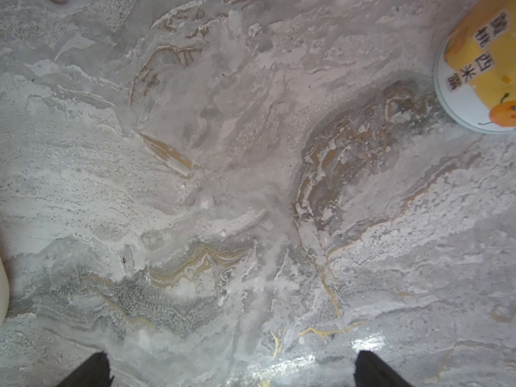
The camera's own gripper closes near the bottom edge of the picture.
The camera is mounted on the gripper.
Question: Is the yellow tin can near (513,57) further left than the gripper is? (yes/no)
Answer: no

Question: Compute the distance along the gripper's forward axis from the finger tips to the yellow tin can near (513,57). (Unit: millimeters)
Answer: 69 mm

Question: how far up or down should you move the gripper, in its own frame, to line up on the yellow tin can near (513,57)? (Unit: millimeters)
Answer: up by 99 mm

